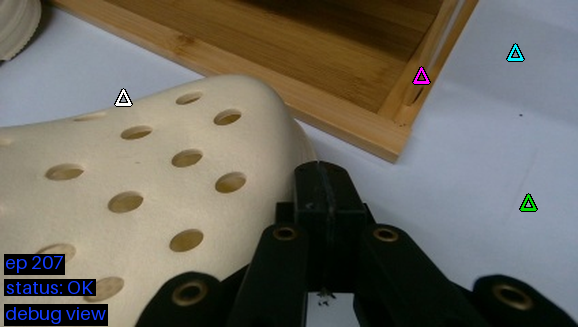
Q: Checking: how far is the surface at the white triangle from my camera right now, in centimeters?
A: 20
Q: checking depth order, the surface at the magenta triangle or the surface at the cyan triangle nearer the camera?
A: surface at the magenta triangle
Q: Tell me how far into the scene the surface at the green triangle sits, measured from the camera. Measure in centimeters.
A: 15
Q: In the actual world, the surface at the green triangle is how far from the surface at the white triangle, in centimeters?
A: 25
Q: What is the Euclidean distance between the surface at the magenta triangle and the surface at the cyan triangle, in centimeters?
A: 9
